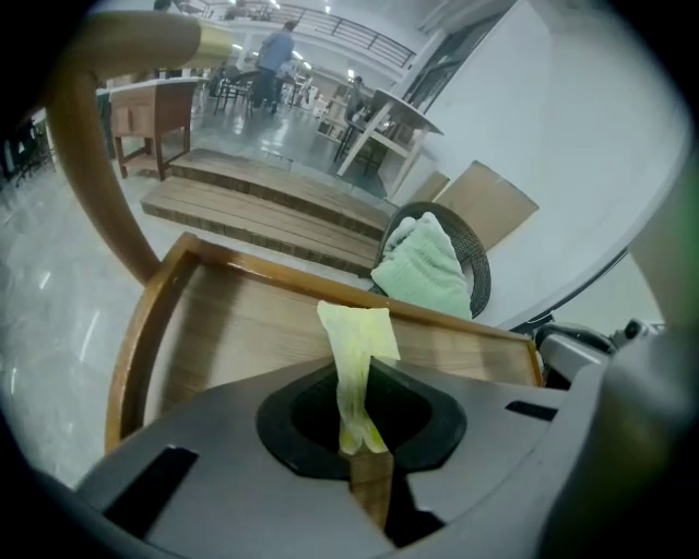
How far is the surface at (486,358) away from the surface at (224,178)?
1.423 m
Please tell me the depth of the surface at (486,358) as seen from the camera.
0.179 m
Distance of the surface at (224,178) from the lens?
0.821 m
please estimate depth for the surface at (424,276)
0.509 m
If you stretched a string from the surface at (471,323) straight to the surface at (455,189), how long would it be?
1.172 m
